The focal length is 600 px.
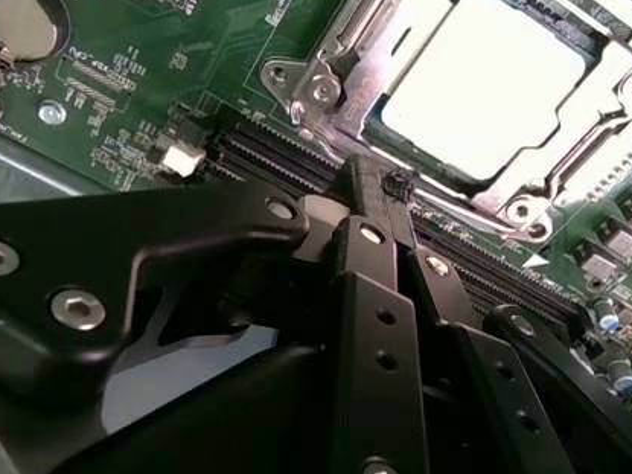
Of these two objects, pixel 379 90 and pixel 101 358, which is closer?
pixel 101 358

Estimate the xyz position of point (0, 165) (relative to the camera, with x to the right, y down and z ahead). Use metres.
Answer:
(-0.094, -0.021, 0.180)

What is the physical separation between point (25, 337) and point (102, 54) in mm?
124

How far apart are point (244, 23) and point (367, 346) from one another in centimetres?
10.9

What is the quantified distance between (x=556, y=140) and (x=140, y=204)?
12.1 centimetres

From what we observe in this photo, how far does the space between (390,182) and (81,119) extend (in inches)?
3.80

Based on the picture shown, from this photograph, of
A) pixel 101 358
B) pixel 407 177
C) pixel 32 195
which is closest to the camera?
pixel 101 358

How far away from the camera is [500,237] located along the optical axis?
0.19 m

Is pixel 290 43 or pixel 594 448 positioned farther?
pixel 290 43

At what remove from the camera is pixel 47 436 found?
0.220 feet

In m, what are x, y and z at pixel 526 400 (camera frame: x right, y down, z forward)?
(0.031, 0.024, 0.089)

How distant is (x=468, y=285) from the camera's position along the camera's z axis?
203 mm

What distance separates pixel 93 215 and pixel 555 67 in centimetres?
12.1

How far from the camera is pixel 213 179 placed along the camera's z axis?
0.18m

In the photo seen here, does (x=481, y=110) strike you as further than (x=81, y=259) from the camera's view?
Yes

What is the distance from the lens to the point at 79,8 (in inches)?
6.37

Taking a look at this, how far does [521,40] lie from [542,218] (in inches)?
2.40

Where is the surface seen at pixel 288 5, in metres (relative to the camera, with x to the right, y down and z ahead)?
(-0.007, -0.061, 0.157)

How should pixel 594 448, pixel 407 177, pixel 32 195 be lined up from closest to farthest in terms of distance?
1. pixel 594 448
2. pixel 407 177
3. pixel 32 195

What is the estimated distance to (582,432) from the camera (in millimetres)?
99

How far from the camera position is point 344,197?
0.471 ft

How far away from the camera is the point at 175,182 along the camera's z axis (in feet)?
0.58

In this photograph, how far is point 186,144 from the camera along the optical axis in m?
0.17
